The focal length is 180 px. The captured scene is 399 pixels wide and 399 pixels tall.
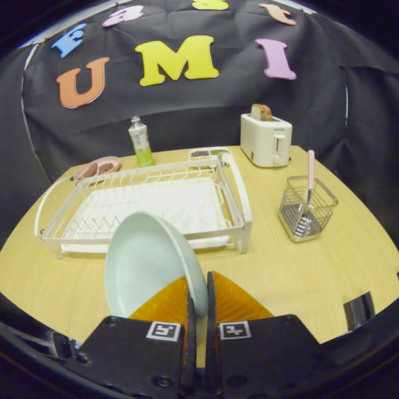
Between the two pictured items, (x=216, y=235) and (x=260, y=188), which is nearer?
(x=216, y=235)

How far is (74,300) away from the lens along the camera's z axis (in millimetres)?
202

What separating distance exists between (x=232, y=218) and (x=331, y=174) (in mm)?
419

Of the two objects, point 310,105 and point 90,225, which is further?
point 310,105

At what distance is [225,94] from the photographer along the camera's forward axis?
61.8 cm

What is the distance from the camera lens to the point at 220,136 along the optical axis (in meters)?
0.743

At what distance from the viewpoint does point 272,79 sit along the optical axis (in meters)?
0.553

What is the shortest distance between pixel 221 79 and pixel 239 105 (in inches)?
6.09

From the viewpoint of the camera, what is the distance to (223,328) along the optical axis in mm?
61

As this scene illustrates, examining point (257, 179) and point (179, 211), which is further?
point (257, 179)

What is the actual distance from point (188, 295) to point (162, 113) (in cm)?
76.9

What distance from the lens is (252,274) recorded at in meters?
0.244

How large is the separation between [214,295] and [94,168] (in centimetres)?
71.4

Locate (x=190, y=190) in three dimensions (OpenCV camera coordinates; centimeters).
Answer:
(-2.2, -2.4, 43.3)

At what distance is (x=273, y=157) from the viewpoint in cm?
49.0

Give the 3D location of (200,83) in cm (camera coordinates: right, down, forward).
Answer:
(0.1, -55.2, 59.1)

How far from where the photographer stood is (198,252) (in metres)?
0.292
